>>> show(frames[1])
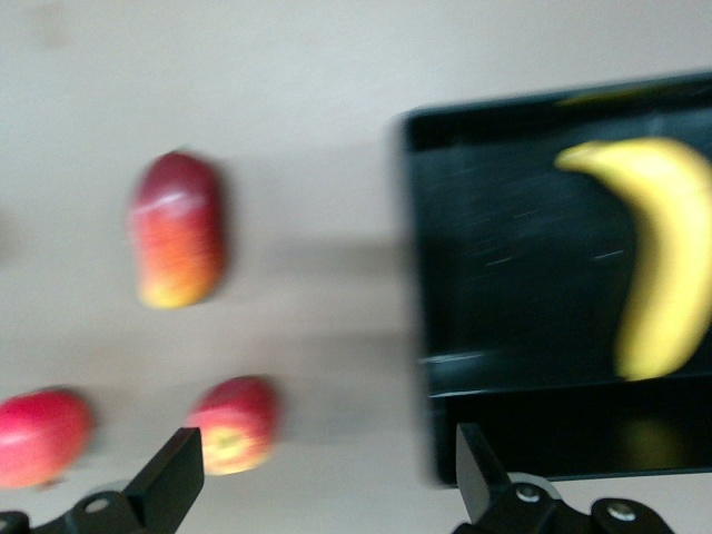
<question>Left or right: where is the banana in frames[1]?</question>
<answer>right</answer>
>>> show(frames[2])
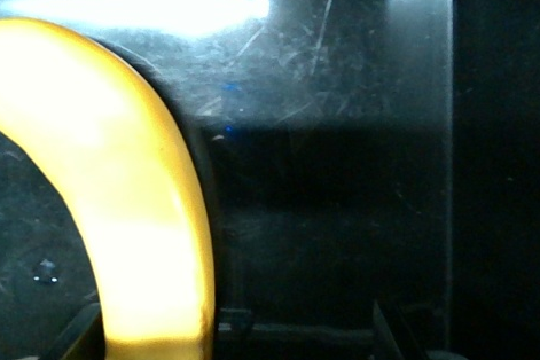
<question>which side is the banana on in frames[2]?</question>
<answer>left</answer>
